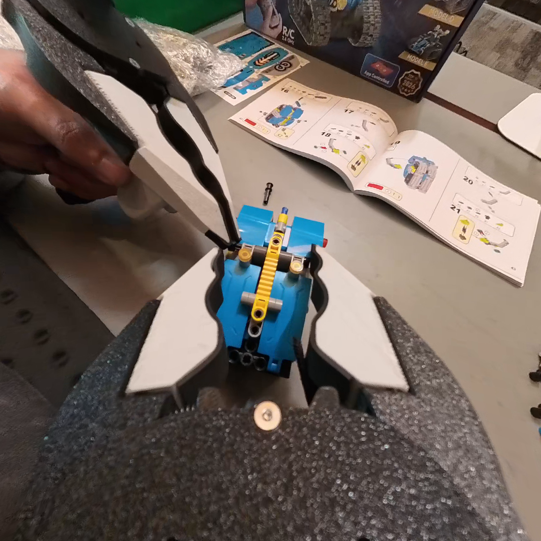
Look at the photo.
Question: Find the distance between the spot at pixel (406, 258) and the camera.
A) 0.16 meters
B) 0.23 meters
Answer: B

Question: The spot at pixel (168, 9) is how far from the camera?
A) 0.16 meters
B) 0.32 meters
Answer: B

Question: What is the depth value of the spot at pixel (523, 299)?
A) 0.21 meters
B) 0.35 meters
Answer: A

